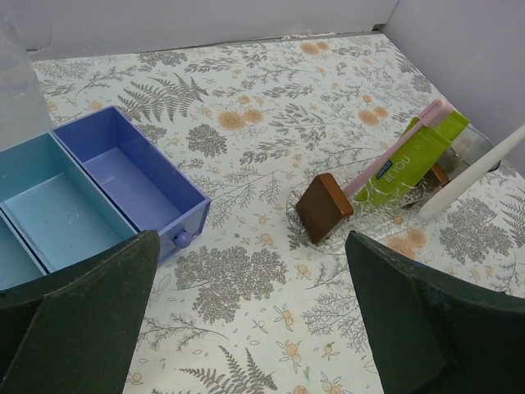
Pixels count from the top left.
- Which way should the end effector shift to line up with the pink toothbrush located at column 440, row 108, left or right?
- Right, that's it.
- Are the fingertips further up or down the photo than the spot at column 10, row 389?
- The fingertips are further up in the photo.
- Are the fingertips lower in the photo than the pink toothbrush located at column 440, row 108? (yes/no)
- Yes.
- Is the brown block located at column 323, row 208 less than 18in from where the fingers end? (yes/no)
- Yes
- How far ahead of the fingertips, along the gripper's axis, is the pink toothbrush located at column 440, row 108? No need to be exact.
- 19cm more.
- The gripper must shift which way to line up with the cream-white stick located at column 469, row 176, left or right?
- Easy: right.
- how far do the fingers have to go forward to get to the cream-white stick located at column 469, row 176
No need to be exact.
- I'd say 10cm.
